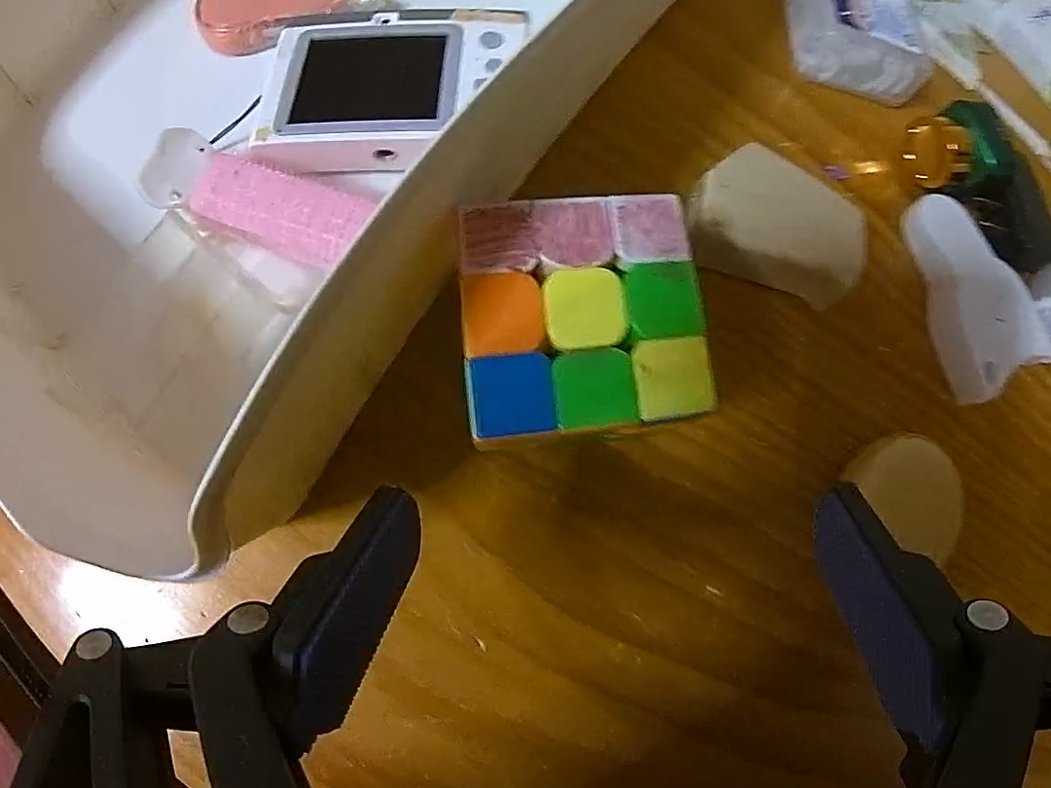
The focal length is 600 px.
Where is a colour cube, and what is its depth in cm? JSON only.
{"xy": [585, 317], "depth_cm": 13.2}
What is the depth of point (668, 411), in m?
0.130
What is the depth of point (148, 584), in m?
0.138
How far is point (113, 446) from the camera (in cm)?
14.3
